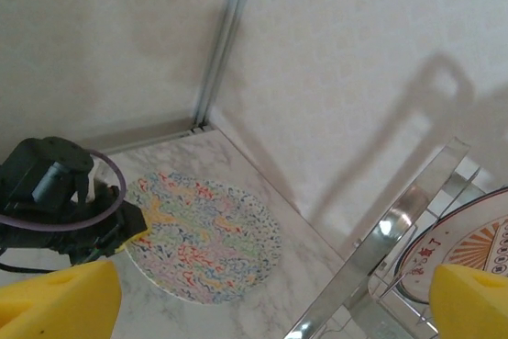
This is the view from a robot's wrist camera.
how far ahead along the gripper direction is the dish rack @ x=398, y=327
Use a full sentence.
Counting only the direction the gripper points, the dish rack @ x=398, y=327 is ahead of the jaw tips by 93 mm.
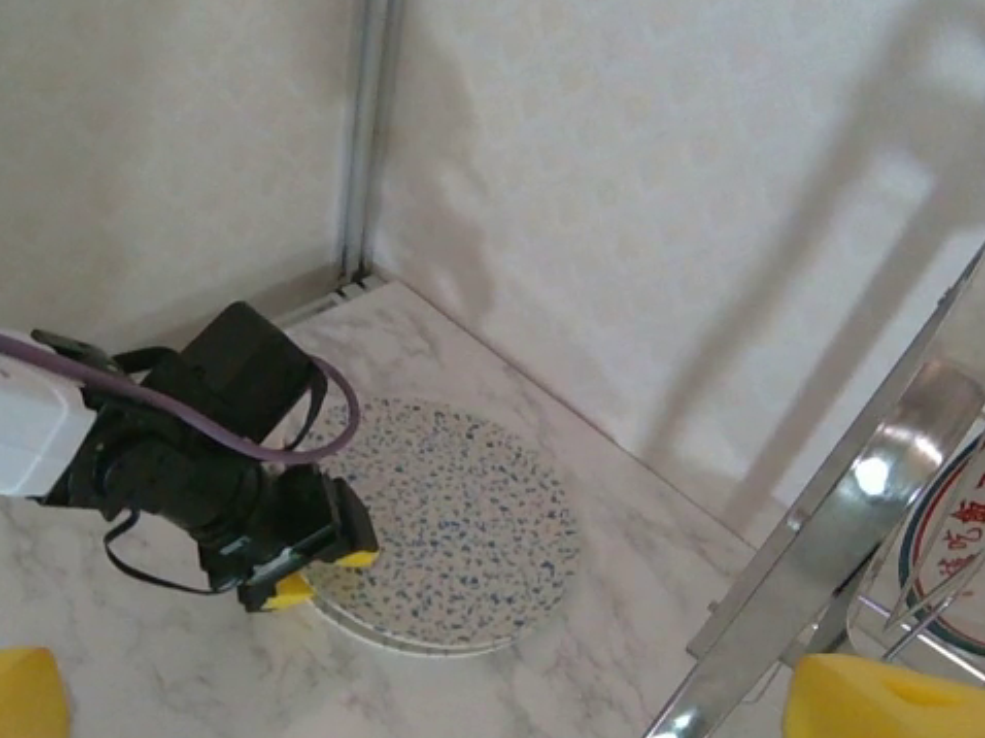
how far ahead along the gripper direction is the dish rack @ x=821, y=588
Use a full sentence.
Counting only the direction the gripper points, the dish rack @ x=821, y=588 is ahead of the jaw tips by 141 mm.
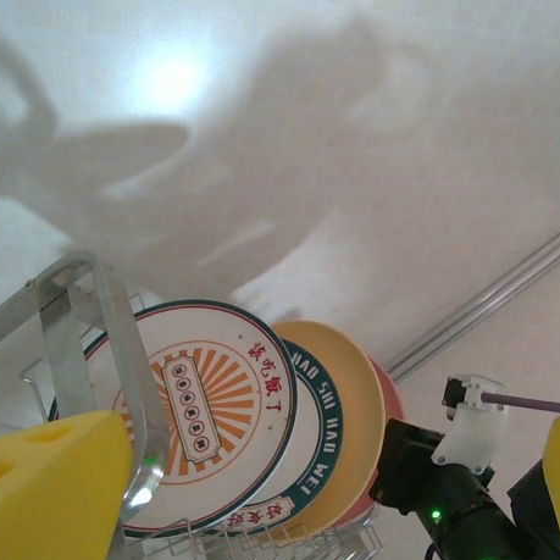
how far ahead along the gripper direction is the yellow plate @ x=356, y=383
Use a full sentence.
Counting only the direction the gripper points, the yellow plate @ x=356, y=383 is ahead of the jaw tips by 265 mm.
